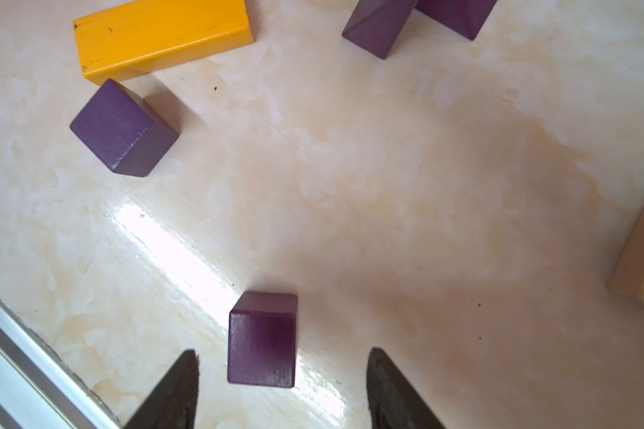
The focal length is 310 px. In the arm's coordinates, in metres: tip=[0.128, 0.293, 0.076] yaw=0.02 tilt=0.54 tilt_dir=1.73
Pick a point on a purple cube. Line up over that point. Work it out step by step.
Purple cube: pixel (263, 314)
Going straight down, the gripper lands at: (288, 326)
Offset right in the picture ≈ -0.011 m
Offset up in the picture ≈ 0.004 m
Picture right, in the arm's axes = (cos(yaw), sin(yaw)) = (cos(0.02), sin(0.02)) = (1.000, 0.020)
Picture up, in the arm's axes = (-sin(yaw), cos(yaw)) = (-0.020, 1.000)
Move = offset right × picture right + offset up × picture up = -0.011 × (1.000, 0.020) + 0.004 × (-0.020, 1.000) = (-0.011, 0.004) m
Target = tip + move = (0.128, 0.293) + (-0.011, 0.004) = (0.117, 0.297) m
Distance to move = √((-0.011)² + 0.004²) = 0.012 m
Lined up already (within 0.02 m)? 0.012 < 0.02, so yes
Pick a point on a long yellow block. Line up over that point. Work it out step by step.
Long yellow block: pixel (190, 23)
Going straight down, the gripper lands at: (288, 326)
Offset right in the picture ≈ -0.051 m
Offset up in the picture ≈ 0.133 m
Picture right, in the arm's axes = (cos(yaw), sin(yaw)) = (cos(0.02), sin(0.02)) = (1.000, 0.020)
Picture up, in the arm's axes = (-sin(yaw), cos(yaw)) = (-0.020, 1.000)
Move = offset right × picture right + offset up × picture up = -0.051 × (1.000, 0.020) + 0.133 × (-0.020, 1.000) = (-0.054, 0.132) m
Target = tip + move = (0.128, 0.293) + (-0.054, 0.132) = (0.074, 0.425) m
Distance to move = √((-0.054)² + 0.132²) = 0.143 m
Lined up already (within 0.02 m)? 0.143 ≥ 0.02, so no
